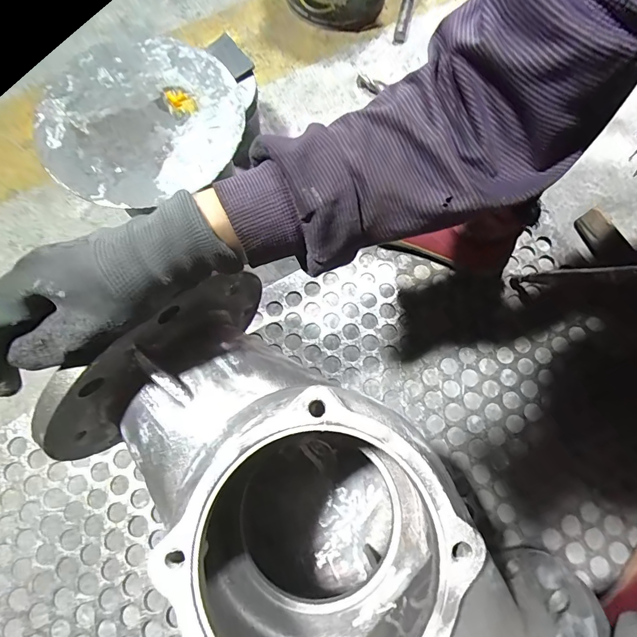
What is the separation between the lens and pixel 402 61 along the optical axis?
1.948 ft

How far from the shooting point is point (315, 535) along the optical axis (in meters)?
0.412

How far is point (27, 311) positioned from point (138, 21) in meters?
0.597

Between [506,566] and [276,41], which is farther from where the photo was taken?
[276,41]

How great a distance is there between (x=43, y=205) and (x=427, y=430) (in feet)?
1.830

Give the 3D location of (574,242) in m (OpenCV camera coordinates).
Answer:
(0.333, -0.099, 0.518)

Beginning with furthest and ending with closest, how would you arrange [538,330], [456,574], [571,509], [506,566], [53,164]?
[538,330] → [571,509] → [506,566] → [53,164] → [456,574]

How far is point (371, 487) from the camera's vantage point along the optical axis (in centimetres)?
42.4

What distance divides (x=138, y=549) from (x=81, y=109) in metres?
0.419

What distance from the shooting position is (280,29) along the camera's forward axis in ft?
1.906

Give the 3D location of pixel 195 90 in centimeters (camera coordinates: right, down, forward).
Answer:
(-9.8, -18.0, 31.5)

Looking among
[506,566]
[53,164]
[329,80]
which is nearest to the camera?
[53,164]

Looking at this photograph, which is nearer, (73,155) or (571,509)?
(73,155)

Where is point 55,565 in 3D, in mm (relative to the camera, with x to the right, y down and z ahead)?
(-272, 256, 413)

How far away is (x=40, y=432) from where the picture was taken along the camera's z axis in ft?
0.869

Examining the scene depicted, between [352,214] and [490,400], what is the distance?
0.341 meters

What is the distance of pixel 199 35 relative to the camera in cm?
56.8

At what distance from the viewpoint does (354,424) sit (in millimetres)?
246

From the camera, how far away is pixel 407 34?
1.941 feet

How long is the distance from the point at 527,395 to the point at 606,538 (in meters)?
0.166

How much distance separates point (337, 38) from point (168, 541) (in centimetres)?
66.2

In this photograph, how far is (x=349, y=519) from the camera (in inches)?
16.41

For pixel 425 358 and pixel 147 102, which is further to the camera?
pixel 425 358
